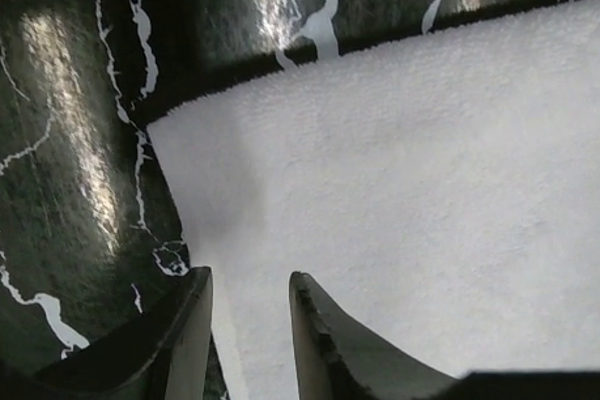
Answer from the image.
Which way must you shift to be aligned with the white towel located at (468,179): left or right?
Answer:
right
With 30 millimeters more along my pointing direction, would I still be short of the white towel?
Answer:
yes
